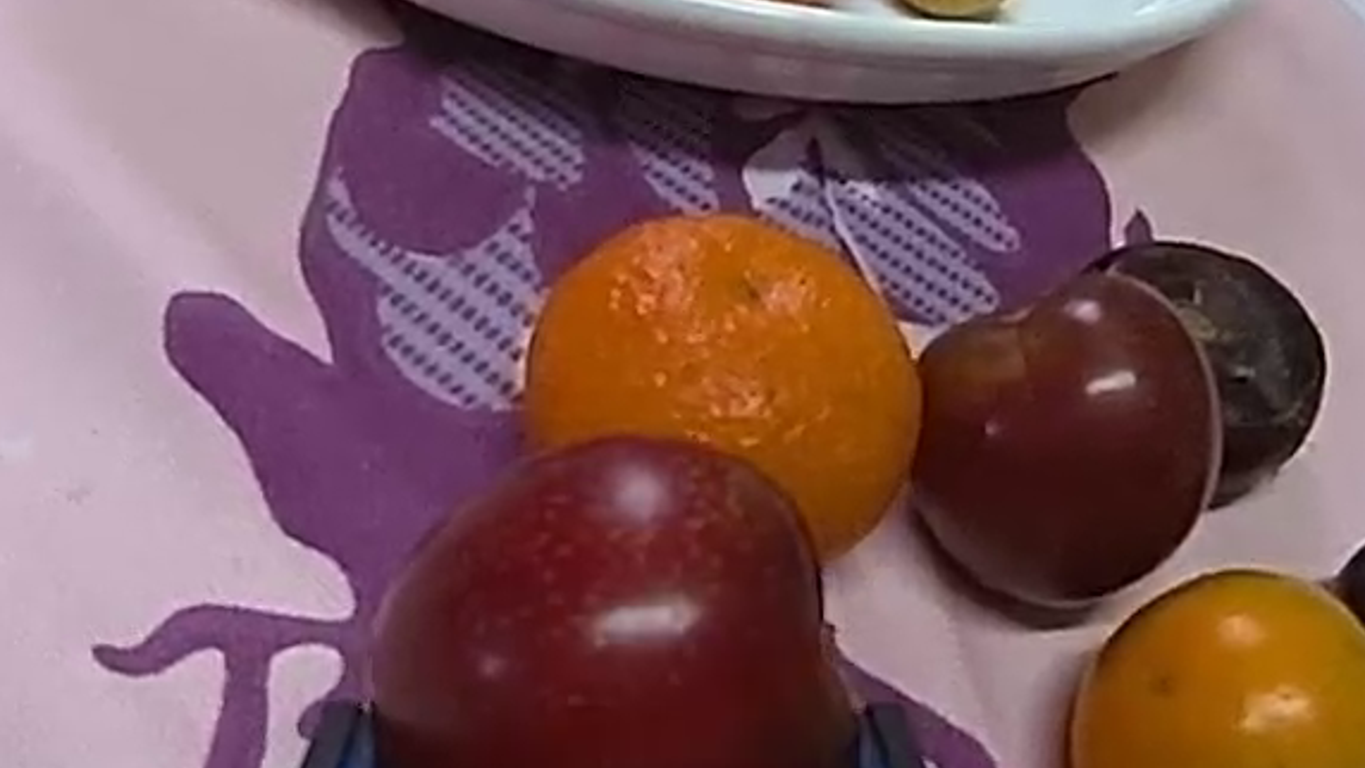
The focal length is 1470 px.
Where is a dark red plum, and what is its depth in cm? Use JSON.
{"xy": [614, 683], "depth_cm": 10.3}
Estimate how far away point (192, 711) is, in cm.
15.0
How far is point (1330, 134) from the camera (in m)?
0.277
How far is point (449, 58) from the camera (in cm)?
22.6
